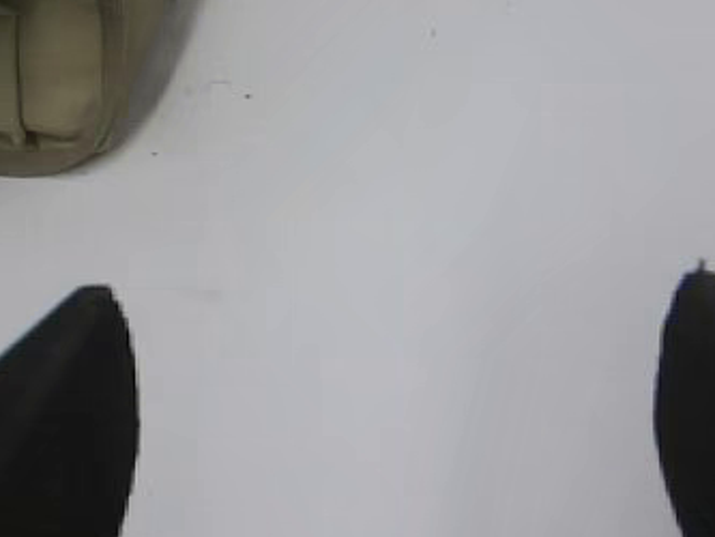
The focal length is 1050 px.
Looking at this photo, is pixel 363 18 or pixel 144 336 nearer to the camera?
pixel 144 336

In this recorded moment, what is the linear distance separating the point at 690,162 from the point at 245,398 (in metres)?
0.184

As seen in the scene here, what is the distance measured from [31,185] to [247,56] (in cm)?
10.1

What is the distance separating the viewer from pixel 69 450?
0.104 meters

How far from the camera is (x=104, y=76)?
39.6cm

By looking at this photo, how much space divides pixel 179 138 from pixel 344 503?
16.1cm

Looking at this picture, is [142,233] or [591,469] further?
[142,233]

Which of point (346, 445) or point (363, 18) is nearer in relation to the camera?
point (346, 445)

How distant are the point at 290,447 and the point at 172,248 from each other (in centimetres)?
9.1

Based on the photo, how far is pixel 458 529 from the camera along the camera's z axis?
0.340 metres

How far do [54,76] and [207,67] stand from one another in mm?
67

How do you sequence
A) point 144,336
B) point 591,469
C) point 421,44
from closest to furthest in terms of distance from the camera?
point 591,469 → point 144,336 → point 421,44

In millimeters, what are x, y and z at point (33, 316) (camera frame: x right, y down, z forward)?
(-117, 17, 394)

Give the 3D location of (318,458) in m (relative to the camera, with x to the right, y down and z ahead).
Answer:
(-0.012, 0.062, 0.357)

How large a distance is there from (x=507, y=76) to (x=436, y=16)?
0.144 feet

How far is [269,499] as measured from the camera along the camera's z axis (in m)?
0.353

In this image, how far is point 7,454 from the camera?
3.56 inches

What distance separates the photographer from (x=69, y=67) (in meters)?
0.394

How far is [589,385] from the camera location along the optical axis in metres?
0.355

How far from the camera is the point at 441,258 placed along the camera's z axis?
38.4 cm

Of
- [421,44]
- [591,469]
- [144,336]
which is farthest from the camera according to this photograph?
[421,44]

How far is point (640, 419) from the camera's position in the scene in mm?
348

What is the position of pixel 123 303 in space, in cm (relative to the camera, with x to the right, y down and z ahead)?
(-8.5, 1.2, 39.2)
